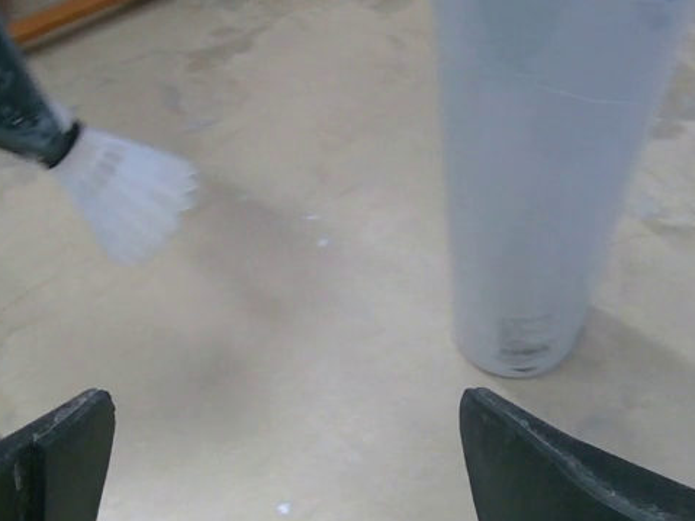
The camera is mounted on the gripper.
- Am I right that the shuttlecock near x=129, y=186 is wider than 30 millimetres?
= yes
- which one closer to camera, the white-silver tube near x=556, y=42 or the shuttlecock near x=129, y=186?
= white-silver tube
